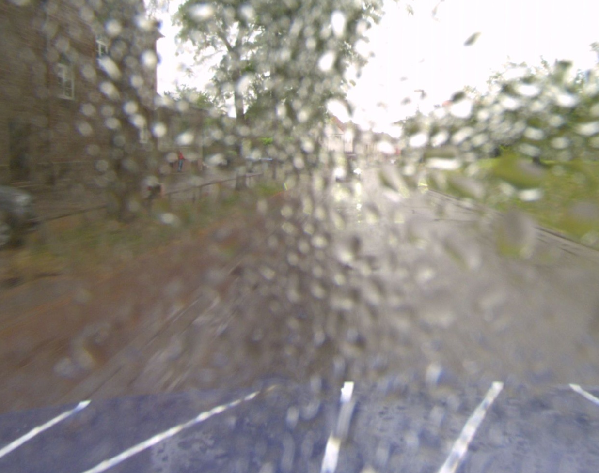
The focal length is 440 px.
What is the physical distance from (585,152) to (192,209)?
75.8 feet

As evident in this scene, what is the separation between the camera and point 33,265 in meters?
7.08

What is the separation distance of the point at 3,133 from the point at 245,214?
11.2 meters

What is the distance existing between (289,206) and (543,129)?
11531 mm

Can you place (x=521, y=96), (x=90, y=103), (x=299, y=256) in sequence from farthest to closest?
1. (x=90, y=103)
2. (x=521, y=96)
3. (x=299, y=256)

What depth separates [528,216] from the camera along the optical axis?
450 inches

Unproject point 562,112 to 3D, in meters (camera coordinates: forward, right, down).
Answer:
(16.79, 11.08, -5.12)

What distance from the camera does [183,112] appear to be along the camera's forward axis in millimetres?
34815

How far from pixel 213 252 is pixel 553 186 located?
38.4 feet

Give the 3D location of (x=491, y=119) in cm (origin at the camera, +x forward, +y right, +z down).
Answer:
(1929, 909, -544)

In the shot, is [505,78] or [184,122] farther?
[184,122]

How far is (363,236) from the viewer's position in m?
9.35

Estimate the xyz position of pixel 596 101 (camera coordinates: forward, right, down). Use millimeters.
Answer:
(12193, 9218, -4103)

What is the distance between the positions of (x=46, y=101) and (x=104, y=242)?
50.2 feet

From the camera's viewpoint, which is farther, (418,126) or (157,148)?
(418,126)

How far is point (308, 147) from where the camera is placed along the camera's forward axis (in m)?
41.0

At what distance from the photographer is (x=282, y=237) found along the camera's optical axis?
9.60 metres

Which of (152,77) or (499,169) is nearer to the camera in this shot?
(499,169)

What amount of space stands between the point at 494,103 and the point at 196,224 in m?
17.3

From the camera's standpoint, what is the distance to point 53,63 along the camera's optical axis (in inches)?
787

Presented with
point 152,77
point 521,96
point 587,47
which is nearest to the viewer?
point 587,47

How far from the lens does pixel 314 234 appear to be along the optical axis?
390 inches

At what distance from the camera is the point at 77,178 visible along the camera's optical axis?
73.8 ft
